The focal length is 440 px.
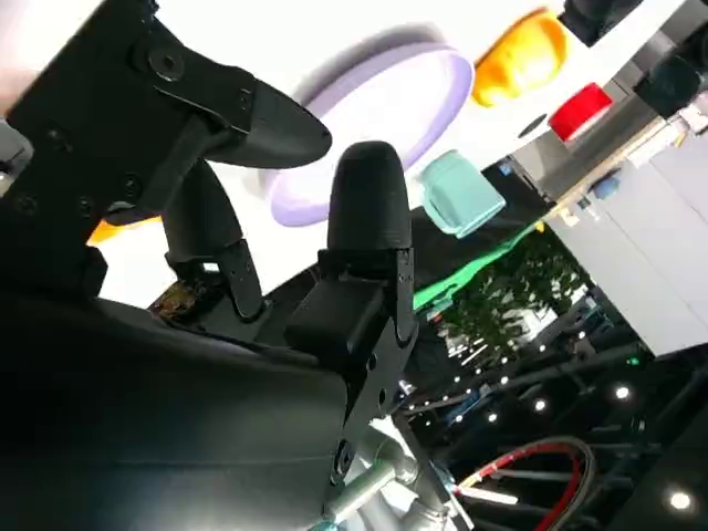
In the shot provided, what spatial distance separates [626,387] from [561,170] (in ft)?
10.395

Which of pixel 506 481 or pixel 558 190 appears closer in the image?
pixel 558 190

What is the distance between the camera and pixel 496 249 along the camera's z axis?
1163 mm

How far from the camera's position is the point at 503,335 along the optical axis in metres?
3.960

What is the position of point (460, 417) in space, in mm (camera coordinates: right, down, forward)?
(1219, 1700, 4966)

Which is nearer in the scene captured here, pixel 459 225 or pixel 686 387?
pixel 459 225

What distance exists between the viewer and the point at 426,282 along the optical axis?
106.5cm

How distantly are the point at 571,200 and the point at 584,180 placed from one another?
0.197m

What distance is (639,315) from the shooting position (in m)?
2.453

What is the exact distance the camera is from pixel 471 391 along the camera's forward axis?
15.958 ft

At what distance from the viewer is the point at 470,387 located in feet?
15.866

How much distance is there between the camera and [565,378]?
14.524 feet

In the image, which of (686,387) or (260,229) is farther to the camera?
(686,387)

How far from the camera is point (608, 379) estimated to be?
4218 mm

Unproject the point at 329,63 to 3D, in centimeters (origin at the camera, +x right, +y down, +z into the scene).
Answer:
(-1.5, -12.2, 25.5)

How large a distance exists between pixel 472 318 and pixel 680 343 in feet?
5.850

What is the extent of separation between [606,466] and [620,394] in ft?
2.453

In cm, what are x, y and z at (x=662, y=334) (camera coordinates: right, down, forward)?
(172.6, 36.4, 240.8)

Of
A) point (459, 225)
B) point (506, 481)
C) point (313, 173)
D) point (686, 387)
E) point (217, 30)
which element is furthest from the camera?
point (506, 481)

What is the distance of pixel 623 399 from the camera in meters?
4.170

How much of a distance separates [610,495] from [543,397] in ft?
3.696

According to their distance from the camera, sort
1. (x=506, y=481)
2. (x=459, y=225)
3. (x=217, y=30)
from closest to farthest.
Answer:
(x=217, y=30) → (x=459, y=225) → (x=506, y=481)

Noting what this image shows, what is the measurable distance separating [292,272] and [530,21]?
0.395 meters
